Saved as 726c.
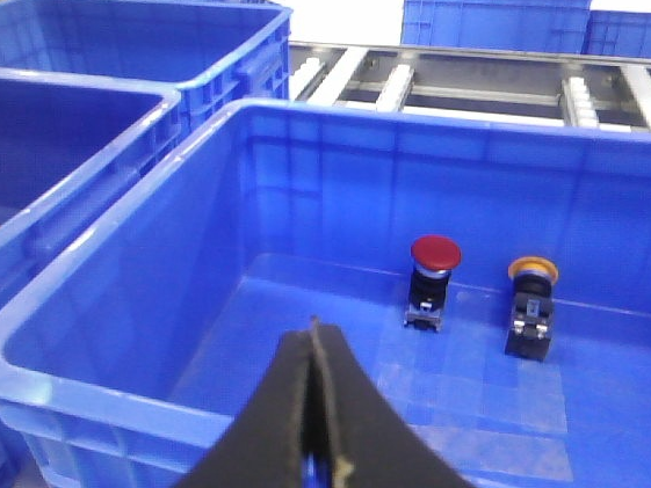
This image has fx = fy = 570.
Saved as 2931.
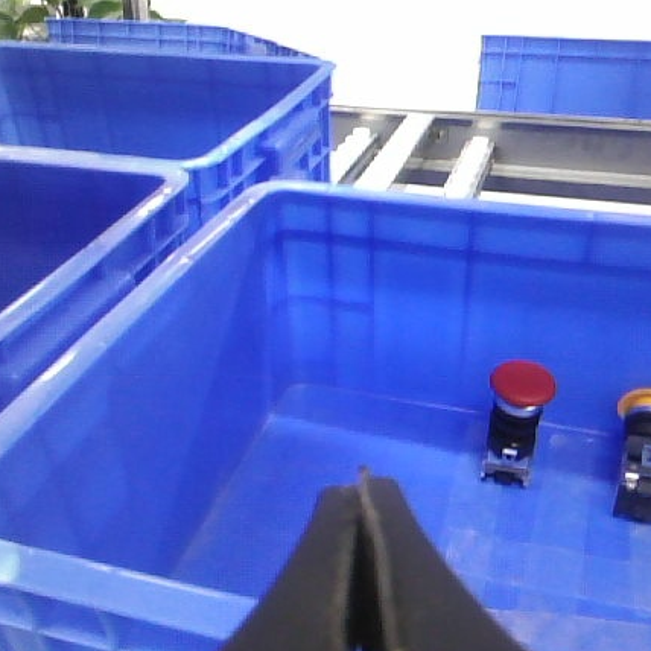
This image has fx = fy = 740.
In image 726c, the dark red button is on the right.
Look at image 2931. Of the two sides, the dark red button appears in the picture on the right.
